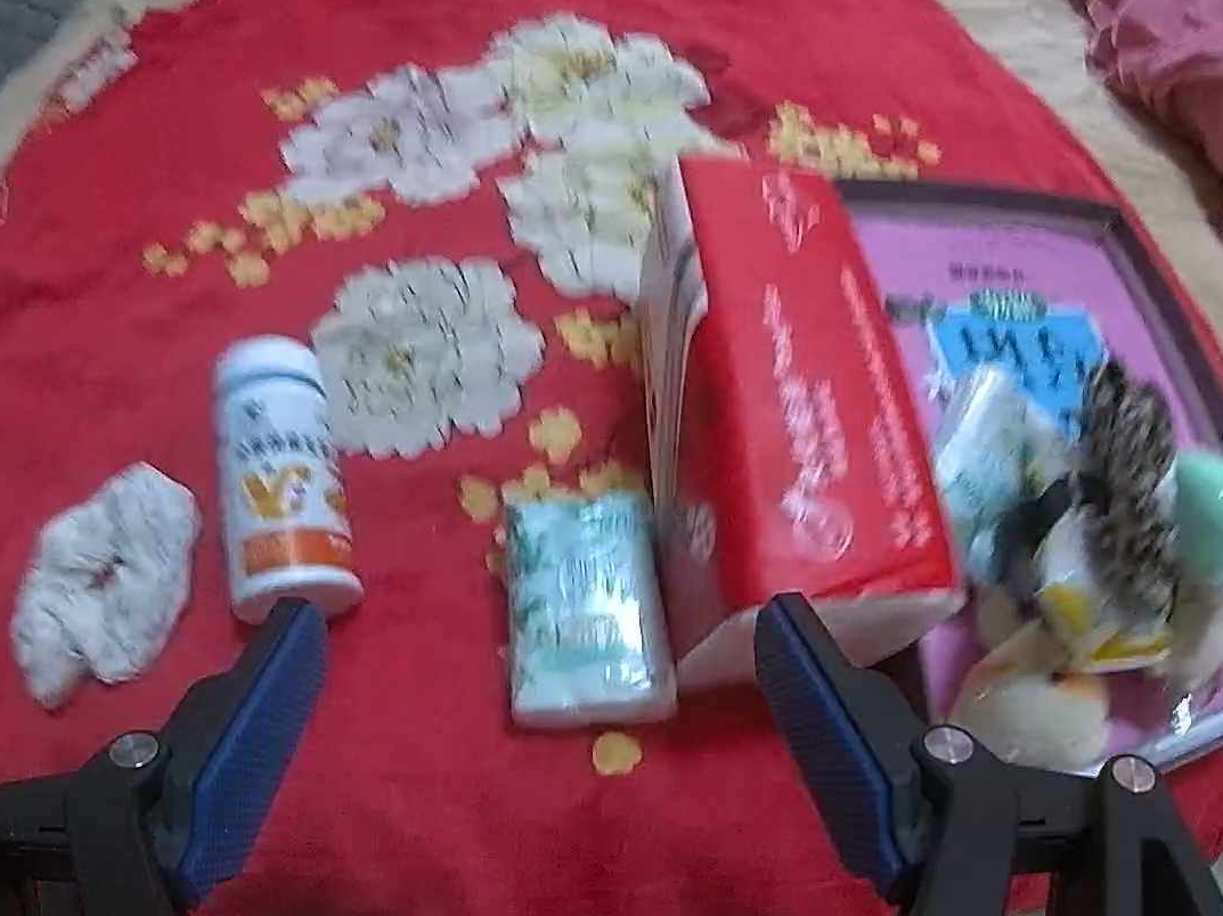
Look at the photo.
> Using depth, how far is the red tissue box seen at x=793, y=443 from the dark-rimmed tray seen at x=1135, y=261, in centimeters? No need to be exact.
about 32 cm
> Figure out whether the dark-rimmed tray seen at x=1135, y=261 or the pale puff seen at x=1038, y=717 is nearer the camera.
the pale puff
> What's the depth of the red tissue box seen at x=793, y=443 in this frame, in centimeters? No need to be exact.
about 18 cm
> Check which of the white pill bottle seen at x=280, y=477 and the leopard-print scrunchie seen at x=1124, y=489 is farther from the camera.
the white pill bottle
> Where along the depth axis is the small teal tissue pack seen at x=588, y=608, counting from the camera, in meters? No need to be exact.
about 0.22 m
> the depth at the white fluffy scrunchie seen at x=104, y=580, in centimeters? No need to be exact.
about 26 cm
